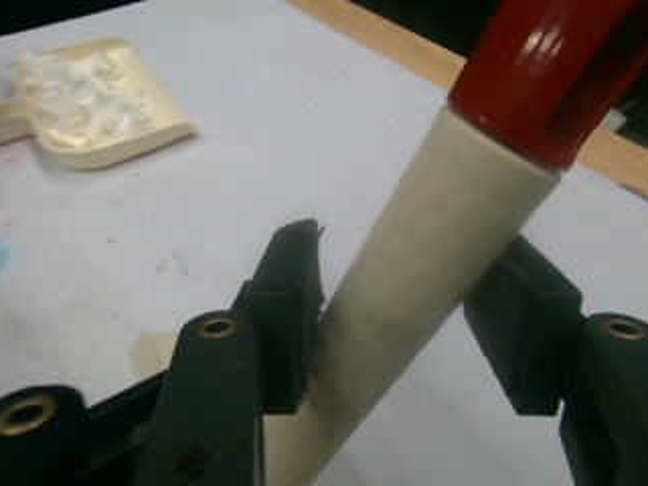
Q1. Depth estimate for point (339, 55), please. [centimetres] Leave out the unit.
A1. 45.2

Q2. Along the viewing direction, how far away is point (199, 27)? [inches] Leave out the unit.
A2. 19.3

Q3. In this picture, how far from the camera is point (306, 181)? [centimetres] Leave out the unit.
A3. 32.9

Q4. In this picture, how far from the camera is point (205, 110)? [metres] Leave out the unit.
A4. 0.389

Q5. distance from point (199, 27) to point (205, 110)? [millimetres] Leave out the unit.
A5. 161

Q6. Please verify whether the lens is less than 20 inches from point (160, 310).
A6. yes

